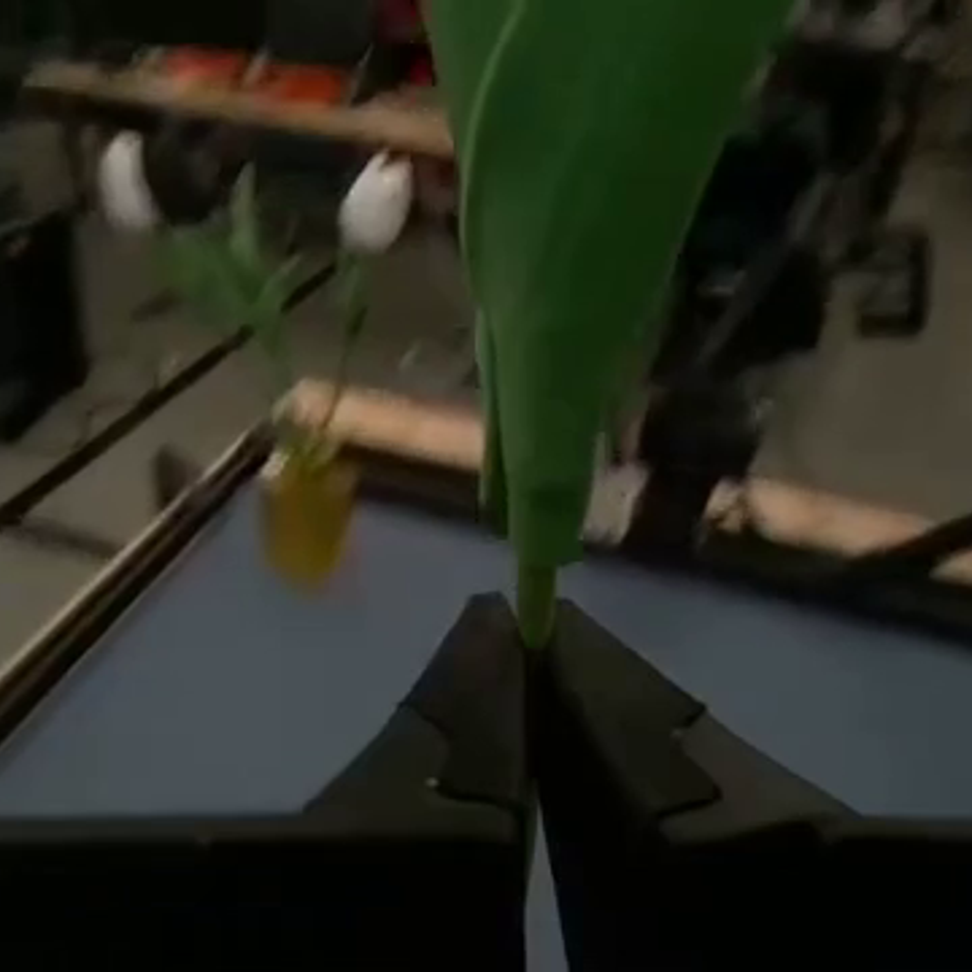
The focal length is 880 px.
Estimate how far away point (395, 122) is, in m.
2.687
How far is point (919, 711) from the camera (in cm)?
61.0
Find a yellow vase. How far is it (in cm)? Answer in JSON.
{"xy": [306, 476], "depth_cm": 63.7}
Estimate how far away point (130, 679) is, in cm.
56.4
